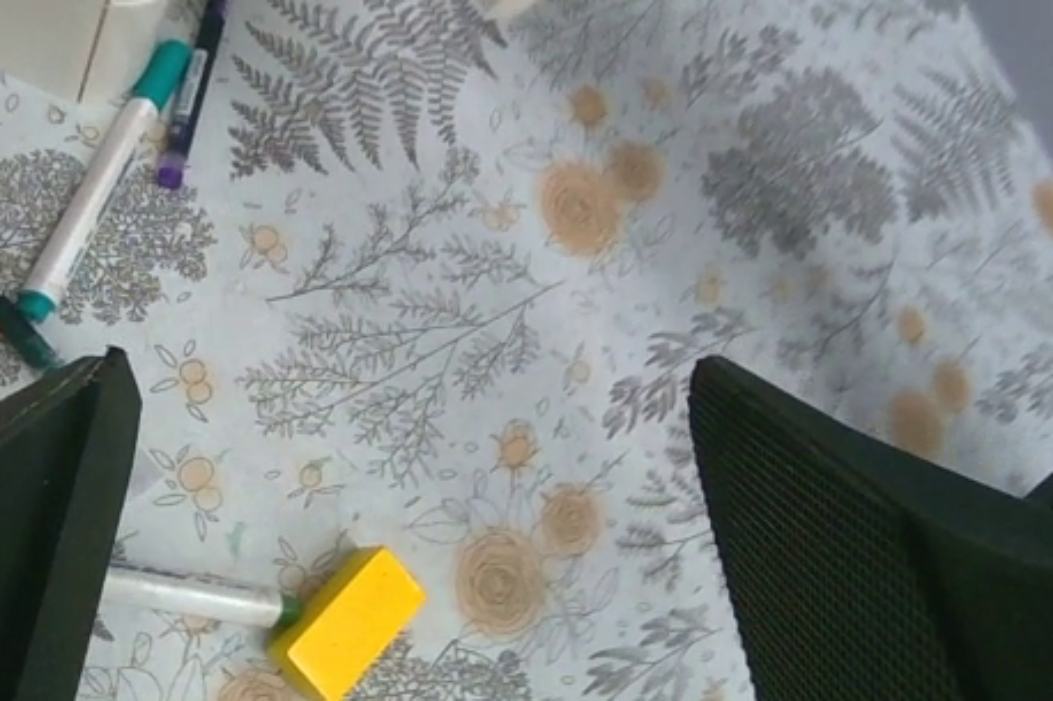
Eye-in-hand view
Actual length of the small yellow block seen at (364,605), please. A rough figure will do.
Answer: approximately 0.05 meters
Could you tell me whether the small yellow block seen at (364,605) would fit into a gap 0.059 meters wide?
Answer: yes
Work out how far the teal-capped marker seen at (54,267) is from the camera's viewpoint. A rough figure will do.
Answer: approximately 0.35 meters
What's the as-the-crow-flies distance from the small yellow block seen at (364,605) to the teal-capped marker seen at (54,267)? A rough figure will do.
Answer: approximately 0.16 meters
